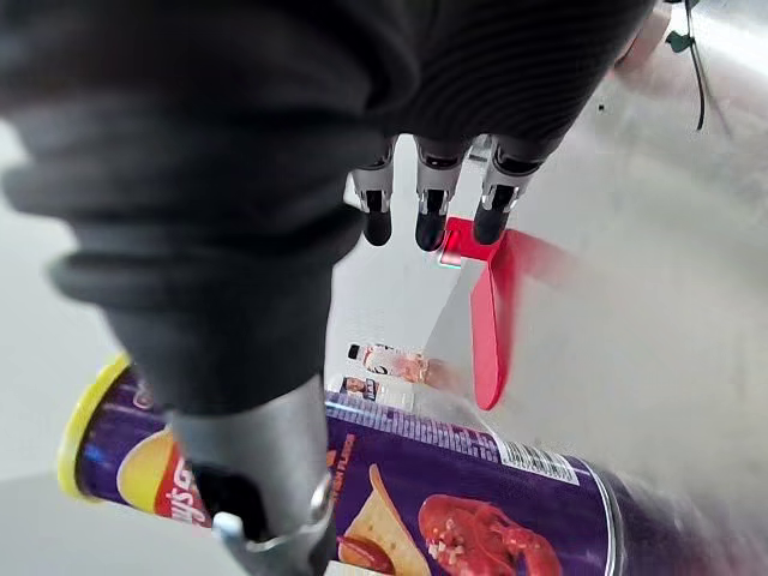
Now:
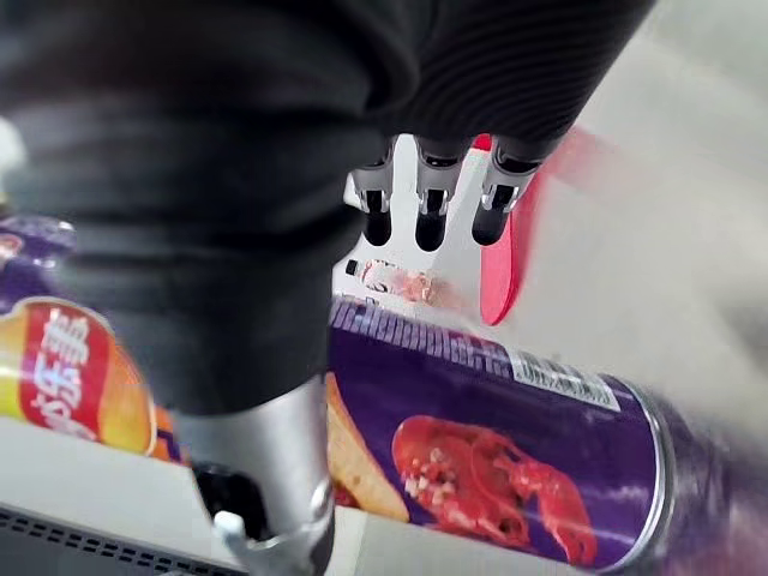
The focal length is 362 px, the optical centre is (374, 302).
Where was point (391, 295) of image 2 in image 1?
[391, 377]
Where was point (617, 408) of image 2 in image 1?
[577, 483]
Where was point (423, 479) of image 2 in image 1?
[441, 544]
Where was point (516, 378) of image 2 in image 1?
[503, 462]
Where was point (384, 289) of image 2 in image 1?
[384, 371]
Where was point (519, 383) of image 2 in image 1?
[505, 466]
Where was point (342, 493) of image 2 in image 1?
[382, 557]
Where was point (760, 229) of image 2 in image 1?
[656, 350]
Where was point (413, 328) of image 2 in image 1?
[427, 426]
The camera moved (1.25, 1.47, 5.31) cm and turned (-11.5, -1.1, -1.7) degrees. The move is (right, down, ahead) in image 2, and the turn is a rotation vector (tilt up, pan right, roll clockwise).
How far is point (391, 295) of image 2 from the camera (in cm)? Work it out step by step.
Same point in image 1: (391, 377)
Lens distortion: small
Corrected for the turn = (391, 377) rotated by (11.5, 1.1, 1.7) degrees = (396, 304)
Disparity in y = 304 - 295 = 9 px, too small to triangulate
Depth by eye ~ 64.0 cm
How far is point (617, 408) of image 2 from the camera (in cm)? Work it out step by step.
Same point in image 1: (577, 483)
Lens distortion: small
Corrected for the turn = (577, 483) rotated by (11.5, 1.1, 1.7) degrees = (566, 406)
Disparity in x = 566 - 617 = -51 px
Pixels from centre = 566 - 374 = 192 px
Depth = (focal length * move right - pixels from centre * move ahead) / disparity = (362 * 1.25 - 192 * 5.31) / (-51) = (452.5 - 1019.52) / (-51) = -567.02 / (-51) = 11.1 cm
